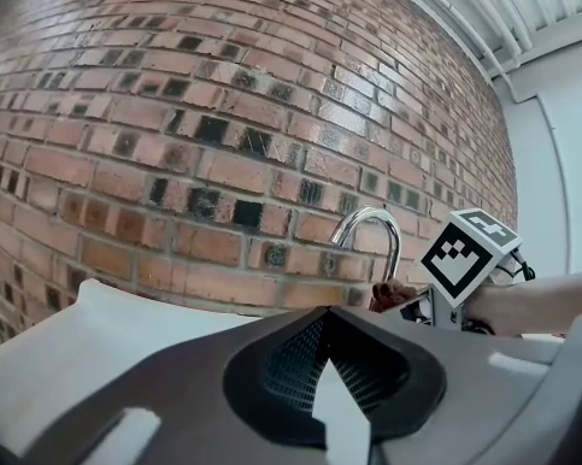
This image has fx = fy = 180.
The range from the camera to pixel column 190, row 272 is 27.8 cm.
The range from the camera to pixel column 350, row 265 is 34.6 cm.
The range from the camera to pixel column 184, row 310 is 27.0 cm.
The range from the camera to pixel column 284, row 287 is 31.5 cm.
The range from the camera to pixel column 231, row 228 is 29.2 cm.
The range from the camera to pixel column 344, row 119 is 33.2 cm.
